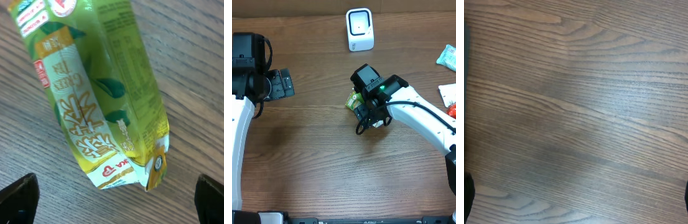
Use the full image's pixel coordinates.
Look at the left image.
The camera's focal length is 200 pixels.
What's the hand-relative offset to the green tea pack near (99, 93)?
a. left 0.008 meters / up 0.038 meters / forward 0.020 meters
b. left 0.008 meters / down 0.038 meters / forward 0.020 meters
a
